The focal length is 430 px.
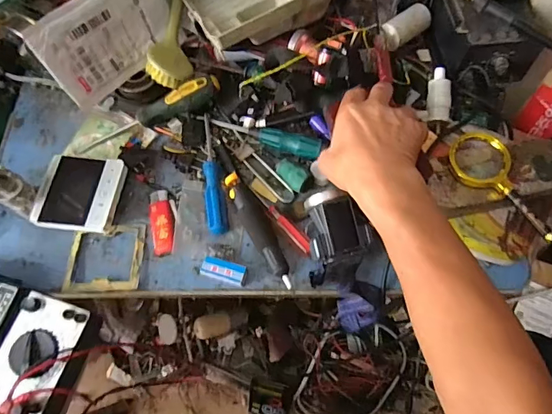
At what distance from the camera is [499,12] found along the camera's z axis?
1.730 feet

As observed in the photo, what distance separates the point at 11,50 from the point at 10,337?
36.6 cm

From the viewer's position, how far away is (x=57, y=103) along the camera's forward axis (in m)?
0.625

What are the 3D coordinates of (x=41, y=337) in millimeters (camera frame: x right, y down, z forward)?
(-229, 130, 453)

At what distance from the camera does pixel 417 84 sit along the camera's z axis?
1.947 ft

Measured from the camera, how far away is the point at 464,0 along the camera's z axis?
1.799 feet

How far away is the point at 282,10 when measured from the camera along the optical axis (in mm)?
526

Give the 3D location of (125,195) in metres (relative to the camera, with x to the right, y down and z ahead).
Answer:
(-0.182, -0.014, 0.558)

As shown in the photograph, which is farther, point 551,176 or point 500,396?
point 551,176

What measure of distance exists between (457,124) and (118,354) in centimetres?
72.8

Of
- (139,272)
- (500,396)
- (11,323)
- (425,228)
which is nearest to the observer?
(500,396)

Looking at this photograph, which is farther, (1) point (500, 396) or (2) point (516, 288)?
(2) point (516, 288)

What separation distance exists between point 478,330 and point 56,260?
0.468 metres

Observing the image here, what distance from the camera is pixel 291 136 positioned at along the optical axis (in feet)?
1.825

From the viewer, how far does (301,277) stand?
512mm

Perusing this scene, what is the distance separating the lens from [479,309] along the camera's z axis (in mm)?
318

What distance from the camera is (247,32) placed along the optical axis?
0.523 metres

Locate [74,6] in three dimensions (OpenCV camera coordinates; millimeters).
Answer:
(-214, -216, 503)

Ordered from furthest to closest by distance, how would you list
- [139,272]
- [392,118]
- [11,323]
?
[139,272]
[11,323]
[392,118]

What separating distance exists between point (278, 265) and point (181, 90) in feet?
0.810

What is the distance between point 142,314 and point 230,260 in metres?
0.425

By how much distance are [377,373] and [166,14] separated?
0.700 meters

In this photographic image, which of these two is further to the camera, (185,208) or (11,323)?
(185,208)
